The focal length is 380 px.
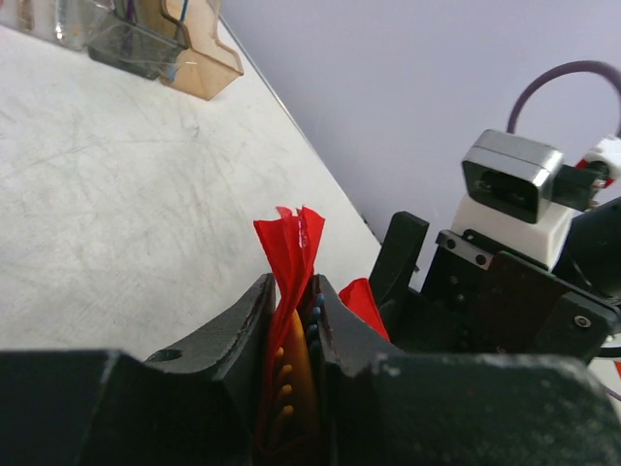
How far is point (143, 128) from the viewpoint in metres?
0.402

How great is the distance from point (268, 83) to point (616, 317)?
623mm

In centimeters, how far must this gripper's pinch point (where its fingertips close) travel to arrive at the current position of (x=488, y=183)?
12.0

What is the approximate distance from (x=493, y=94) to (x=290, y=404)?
0.640 meters

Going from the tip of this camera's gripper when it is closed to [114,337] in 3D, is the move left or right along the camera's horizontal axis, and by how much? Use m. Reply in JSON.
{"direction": "left", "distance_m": 0.149}

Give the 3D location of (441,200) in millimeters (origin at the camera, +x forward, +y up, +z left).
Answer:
(717, 69, -249)

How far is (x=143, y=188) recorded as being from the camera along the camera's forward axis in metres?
0.374

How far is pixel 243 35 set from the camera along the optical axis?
2.200 feet

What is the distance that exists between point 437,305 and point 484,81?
1.608 feet

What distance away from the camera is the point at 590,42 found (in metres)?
0.519

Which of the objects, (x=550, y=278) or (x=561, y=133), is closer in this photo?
(x=550, y=278)

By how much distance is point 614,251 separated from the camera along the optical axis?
223 mm

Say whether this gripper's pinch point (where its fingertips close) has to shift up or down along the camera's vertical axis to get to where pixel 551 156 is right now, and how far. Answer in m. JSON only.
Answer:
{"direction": "up", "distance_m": 0.055}

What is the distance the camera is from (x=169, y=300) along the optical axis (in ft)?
1.148

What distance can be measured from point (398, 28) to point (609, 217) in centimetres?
47.8

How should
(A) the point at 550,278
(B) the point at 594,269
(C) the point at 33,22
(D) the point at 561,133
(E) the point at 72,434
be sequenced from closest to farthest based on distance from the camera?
(E) the point at 72,434
(A) the point at 550,278
(B) the point at 594,269
(C) the point at 33,22
(D) the point at 561,133

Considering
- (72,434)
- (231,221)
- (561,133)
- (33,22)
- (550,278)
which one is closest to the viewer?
(72,434)

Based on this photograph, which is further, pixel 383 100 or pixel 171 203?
pixel 383 100

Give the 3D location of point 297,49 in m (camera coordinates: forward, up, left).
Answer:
(0.655, 0.323, 0.019)

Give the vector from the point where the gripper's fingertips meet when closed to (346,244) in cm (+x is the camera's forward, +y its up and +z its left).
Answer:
(48.9, 0.6, -6.9)

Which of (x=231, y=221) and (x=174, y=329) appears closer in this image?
(x=174, y=329)

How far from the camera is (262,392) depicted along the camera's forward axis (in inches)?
3.81

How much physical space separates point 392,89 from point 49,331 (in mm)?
586

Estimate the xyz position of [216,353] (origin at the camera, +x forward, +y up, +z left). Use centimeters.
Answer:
(7.4, -2.2, 1.8)

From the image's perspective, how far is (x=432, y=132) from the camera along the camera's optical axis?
25.79 inches

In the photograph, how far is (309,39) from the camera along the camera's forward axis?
640 mm

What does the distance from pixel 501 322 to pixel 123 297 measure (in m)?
0.283
